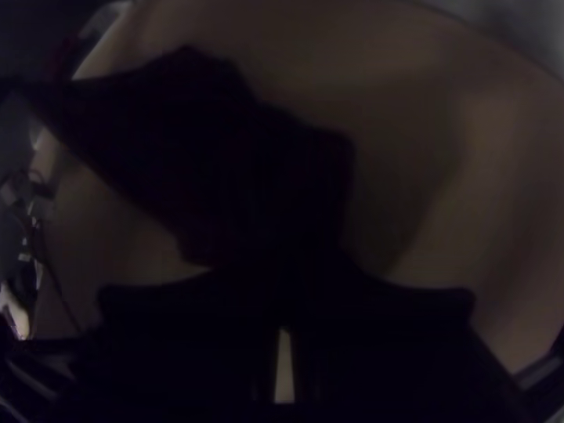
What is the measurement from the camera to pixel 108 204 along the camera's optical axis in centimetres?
37.5

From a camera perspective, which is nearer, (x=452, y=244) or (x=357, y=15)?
(x=452, y=244)

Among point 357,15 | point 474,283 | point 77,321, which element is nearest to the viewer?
point 474,283

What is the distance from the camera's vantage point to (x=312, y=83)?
0.305 m

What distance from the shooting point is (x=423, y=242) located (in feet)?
0.787

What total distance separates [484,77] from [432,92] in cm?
8.8

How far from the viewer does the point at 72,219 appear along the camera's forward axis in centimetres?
40.9

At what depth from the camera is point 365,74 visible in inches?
11.28

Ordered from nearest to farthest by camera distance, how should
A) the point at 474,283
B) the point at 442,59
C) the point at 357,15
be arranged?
the point at 474,283 < the point at 442,59 < the point at 357,15

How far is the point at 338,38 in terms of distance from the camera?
1.005ft

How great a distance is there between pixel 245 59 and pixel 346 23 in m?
0.158

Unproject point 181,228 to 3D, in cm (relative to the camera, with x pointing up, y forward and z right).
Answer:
(-2.0, 28.3, -11.1)

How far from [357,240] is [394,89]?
0.589 ft

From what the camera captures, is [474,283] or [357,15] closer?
[474,283]

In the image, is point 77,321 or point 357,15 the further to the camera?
point 77,321

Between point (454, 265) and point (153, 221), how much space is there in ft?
1.157

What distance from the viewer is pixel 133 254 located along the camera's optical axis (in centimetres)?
34.2

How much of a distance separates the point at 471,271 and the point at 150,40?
2.237ft

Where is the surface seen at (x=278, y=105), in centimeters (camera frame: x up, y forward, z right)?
(12.5, 30.1, -0.5)

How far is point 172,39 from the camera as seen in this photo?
16.34 inches

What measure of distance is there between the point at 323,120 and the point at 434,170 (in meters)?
0.135

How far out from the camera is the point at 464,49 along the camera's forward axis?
248mm

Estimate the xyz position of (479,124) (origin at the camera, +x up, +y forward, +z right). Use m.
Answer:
(0.092, 0.235, 0.227)
